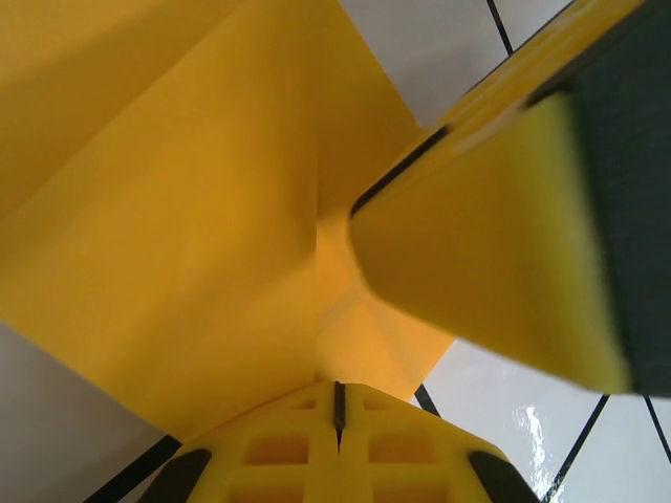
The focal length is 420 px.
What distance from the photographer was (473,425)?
12.1cm

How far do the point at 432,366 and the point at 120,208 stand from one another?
8.6 cm

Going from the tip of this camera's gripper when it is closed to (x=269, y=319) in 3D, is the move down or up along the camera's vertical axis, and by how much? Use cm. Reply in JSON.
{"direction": "up", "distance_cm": 2.1}

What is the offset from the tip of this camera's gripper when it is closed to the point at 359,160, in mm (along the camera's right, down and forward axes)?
(5, -58, 10)

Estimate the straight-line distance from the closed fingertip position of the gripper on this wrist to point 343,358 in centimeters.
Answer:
1.0

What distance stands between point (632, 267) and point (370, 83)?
8.5 cm

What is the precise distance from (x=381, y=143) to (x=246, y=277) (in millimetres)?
52

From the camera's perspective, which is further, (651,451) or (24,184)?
(651,451)

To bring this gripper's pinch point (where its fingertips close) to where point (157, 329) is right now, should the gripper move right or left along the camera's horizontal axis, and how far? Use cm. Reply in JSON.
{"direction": "left", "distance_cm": 3.3}

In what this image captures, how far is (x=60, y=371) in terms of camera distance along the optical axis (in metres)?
0.07

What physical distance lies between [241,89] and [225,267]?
37mm

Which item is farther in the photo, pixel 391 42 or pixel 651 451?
pixel 651 451

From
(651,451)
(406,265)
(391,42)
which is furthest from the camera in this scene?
(651,451)

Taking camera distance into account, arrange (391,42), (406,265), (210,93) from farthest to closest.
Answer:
(391,42) > (210,93) > (406,265)

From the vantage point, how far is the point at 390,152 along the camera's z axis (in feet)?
0.36

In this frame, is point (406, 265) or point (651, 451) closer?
point (406, 265)

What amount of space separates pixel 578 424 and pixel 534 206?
14.5cm

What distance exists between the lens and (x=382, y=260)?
64 mm

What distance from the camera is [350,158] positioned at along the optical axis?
0.338ft

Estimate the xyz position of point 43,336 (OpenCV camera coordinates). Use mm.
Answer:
(-47, 13, 66)

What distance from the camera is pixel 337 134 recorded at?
3.98 inches

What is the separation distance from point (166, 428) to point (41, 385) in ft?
0.07

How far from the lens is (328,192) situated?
0.325 feet

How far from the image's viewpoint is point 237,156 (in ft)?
0.28

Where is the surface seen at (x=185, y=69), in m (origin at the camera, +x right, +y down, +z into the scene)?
(-0.029, -0.036, 0.081)

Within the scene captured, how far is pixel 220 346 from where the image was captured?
0.08 m

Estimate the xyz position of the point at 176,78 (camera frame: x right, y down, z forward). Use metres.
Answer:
(-0.030, -0.034, 0.080)
